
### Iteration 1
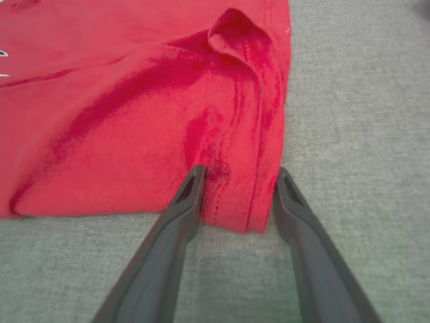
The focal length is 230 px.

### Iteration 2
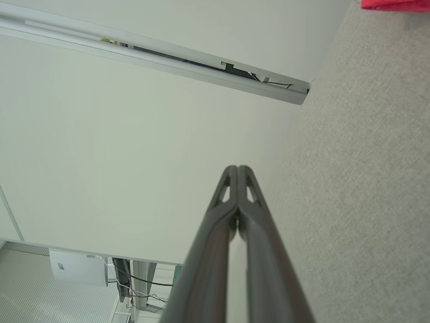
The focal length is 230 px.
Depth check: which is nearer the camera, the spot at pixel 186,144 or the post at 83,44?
The post at 83,44.
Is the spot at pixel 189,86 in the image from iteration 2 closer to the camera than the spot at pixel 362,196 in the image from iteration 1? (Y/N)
N.
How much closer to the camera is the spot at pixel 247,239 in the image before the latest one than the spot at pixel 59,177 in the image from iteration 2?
83.4 centimetres.
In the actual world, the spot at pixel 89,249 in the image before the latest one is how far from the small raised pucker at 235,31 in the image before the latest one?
Approximately 12.7 centimetres.
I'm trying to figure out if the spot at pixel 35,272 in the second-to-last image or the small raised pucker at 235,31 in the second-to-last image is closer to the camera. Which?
The spot at pixel 35,272 in the second-to-last image.
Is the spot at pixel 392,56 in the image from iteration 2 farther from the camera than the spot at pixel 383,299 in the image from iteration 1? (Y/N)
Y.
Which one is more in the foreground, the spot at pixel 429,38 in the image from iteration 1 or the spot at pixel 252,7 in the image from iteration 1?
The spot at pixel 429,38 in the image from iteration 1.
